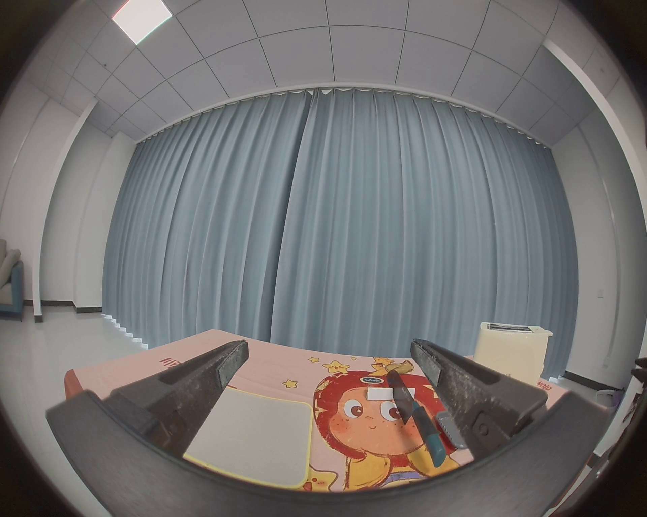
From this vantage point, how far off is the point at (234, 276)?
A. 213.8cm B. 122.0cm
B
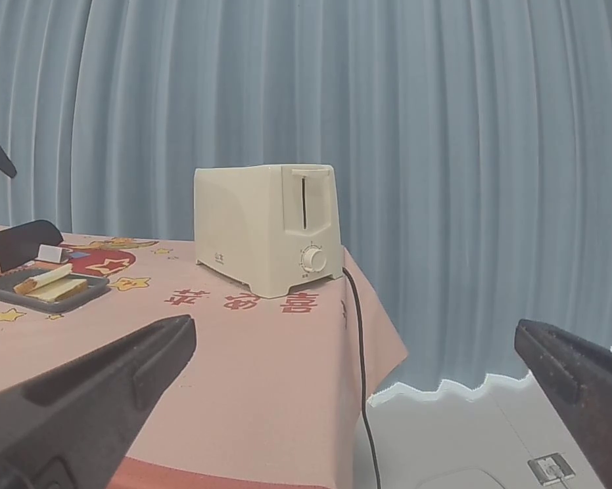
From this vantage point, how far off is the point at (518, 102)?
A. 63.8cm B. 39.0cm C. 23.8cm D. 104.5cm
D
